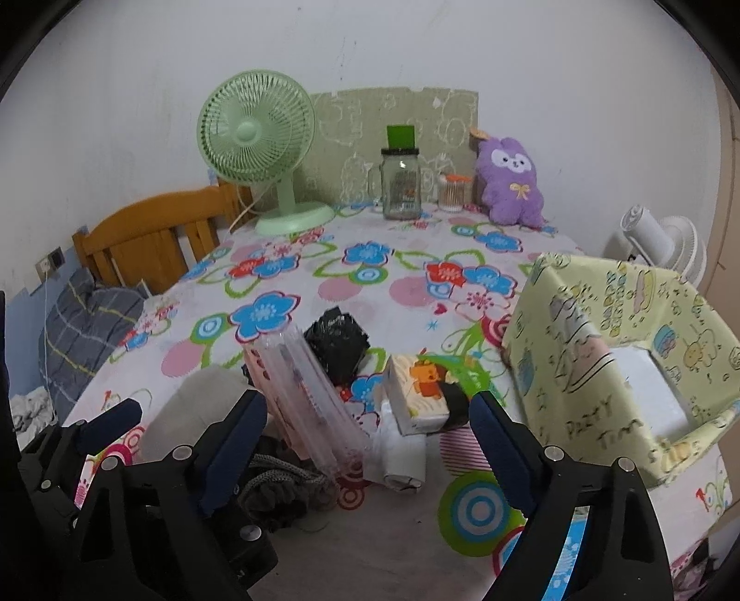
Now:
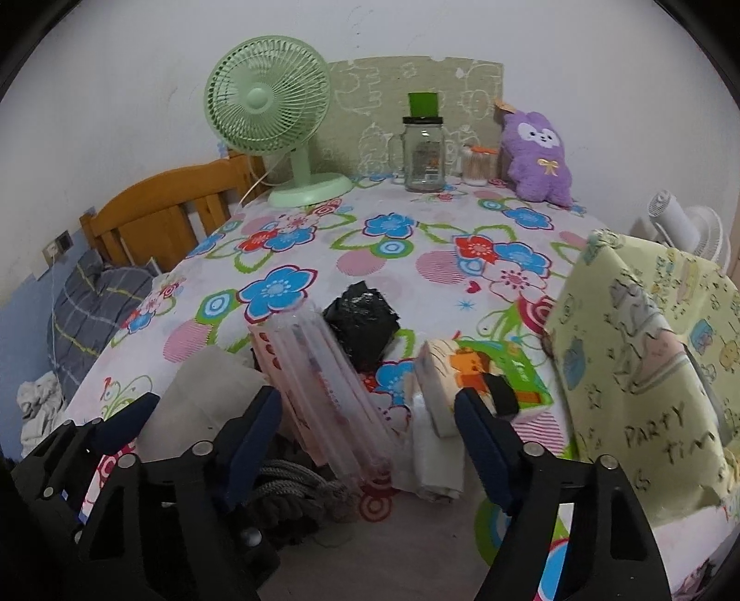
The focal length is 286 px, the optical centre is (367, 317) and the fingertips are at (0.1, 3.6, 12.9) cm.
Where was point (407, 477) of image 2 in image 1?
[376, 470]
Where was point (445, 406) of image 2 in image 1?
[405, 410]
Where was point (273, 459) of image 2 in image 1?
[263, 454]
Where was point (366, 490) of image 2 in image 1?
[342, 483]
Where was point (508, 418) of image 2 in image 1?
[463, 418]
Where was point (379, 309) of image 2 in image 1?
[351, 330]
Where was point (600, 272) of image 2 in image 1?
[541, 291]
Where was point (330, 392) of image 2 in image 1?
[311, 400]
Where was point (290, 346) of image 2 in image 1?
[277, 361]
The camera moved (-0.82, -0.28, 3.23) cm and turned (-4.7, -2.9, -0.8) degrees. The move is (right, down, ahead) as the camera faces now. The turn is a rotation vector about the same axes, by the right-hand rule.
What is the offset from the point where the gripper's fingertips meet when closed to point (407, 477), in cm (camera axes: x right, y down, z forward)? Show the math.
Match in image 1: (376, 470)
Lens distortion: significant, but it mostly cancels in the depth
Corrected for the turn = (376, 470) rotated by (4.7, 2.9, 0.8) degrees = (388, 442)
Shift in y = 442 - 477 = -35 px
Pixels from centre = 442 - 317 = 125 px
Depth = (focal length * move down - pixels from centre * move ahead) / shift = (286 * (-0.28) - 125 * 3.23) / (-35) = (-80.08 - 403.75) / (-35) = -483.83 / (-35) = 13.8 cm
Right of the camera: about 2.2 cm
Down from the camera: about 8.8 cm
Offset = (right, down, depth) - fingertips = (2.2, 8.8, 13.8) - (0.1, 3.6, 12.9) = (2.1, 5.2, 0.9) cm
Is that point where the fingertips would close? no
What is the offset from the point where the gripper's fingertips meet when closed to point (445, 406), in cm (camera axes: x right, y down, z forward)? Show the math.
Match in image 1: (405, 410)
Lens distortion: too large to triangulate
Estimated depth: about 13.1 cm
Right of the camera: about 3.8 cm
Down from the camera: about 4.4 cm
Offset = (right, down, depth) - fingertips = (3.8, 4.4, 13.1) - (0.1, 3.6, 12.9) = (3.7, 0.8, 0.2) cm
Is that point where the fingertips would close? maybe
